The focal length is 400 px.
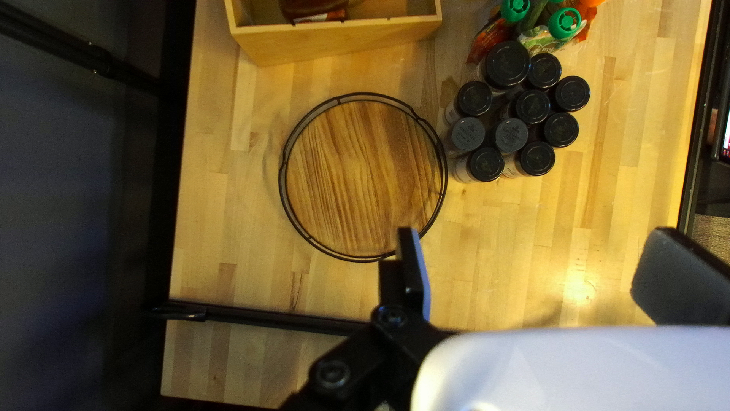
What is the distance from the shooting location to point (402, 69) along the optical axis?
60.2 cm

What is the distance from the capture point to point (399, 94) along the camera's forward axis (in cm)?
60.4

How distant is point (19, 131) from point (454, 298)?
636 mm

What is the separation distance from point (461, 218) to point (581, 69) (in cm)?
28.6

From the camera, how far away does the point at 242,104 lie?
609 millimetres

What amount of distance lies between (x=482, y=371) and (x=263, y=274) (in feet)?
1.905

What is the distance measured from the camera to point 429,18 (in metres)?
0.528

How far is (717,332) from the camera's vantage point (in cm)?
8.0

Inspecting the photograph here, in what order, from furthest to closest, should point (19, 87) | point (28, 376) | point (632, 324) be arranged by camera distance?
point (632, 324) > point (28, 376) > point (19, 87)

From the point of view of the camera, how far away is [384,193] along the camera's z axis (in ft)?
1.924

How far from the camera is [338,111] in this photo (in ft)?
1.908

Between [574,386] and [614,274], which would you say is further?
[614,274]

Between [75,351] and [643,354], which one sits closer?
[643,354]

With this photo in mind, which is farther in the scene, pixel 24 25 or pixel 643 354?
pixel 24 25

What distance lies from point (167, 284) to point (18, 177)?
0.813 ft

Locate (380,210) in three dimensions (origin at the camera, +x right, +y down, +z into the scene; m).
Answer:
(0.026, -0.005, 0.588)

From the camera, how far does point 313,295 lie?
62.2cm

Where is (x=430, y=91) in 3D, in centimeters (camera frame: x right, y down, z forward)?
(10.3, -18.5, 60.3)

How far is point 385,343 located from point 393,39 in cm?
55.0

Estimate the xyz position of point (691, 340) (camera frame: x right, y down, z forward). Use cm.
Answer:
(6.4, 2.5, 7.8)

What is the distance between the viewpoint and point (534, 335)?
0.079 m

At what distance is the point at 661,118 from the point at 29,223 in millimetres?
909

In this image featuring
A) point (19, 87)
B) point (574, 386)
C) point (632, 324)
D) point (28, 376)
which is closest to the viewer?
point (574, 386)
